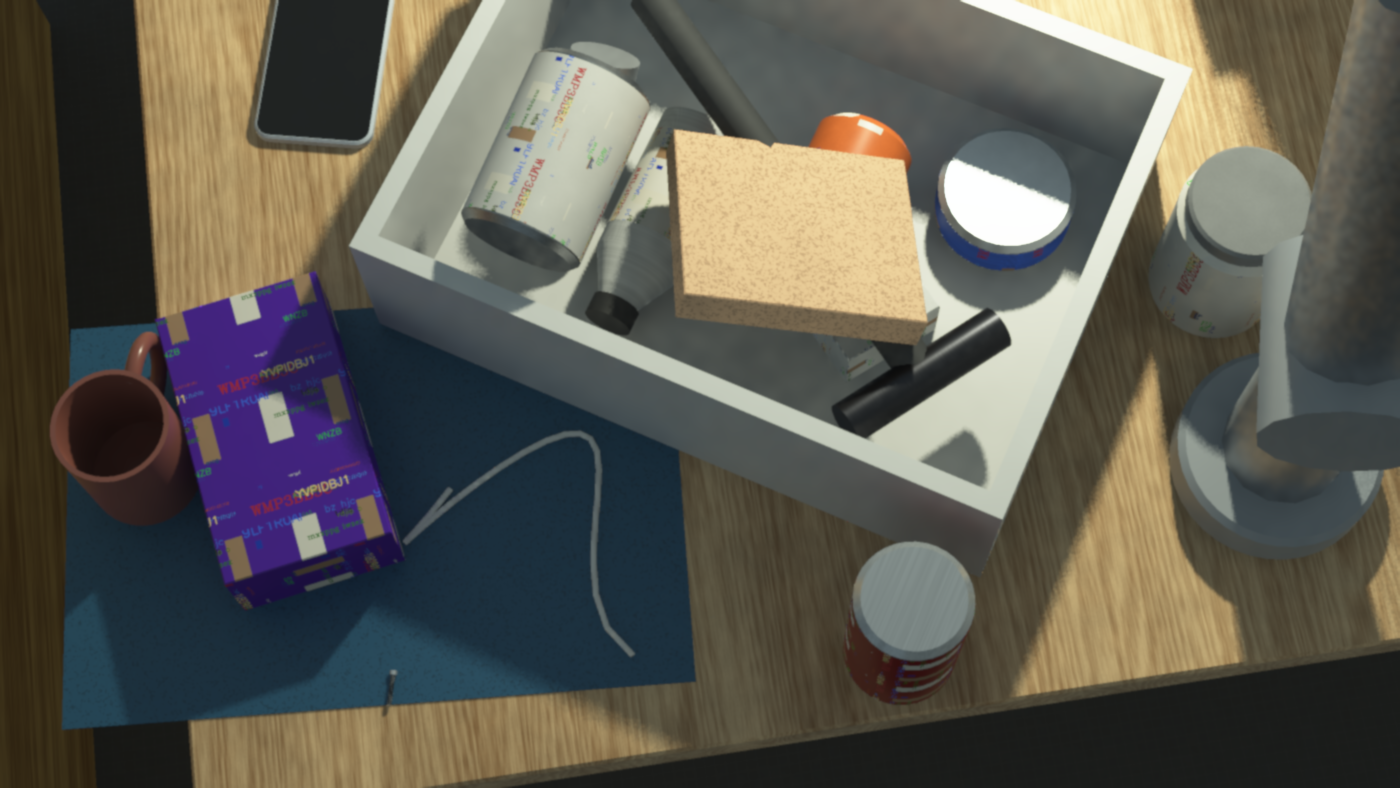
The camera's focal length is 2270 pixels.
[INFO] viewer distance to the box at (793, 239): 1.31 m.
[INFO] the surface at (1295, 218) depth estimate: 1.29 m.
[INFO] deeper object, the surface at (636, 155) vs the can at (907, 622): The surface at (636, 155).
